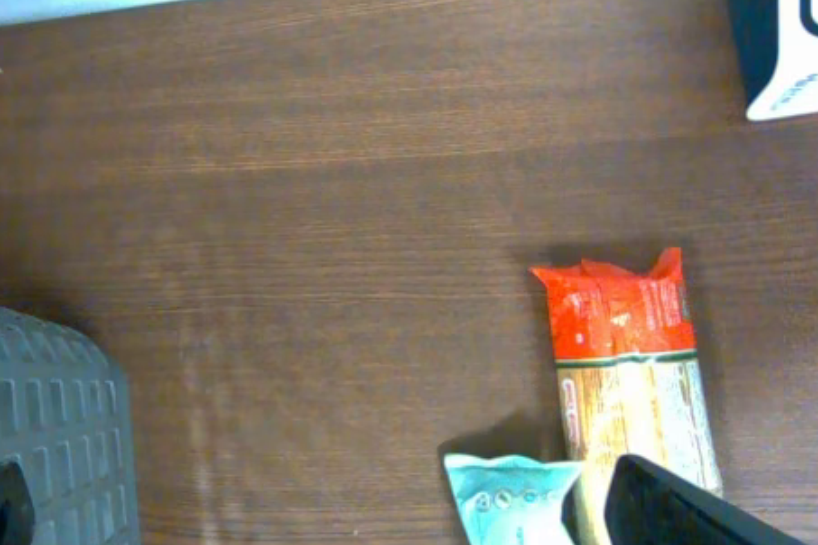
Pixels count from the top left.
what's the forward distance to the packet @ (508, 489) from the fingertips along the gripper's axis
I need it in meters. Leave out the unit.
0.202

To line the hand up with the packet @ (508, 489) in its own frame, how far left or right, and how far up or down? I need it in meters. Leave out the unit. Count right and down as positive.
+0.116, +0.204

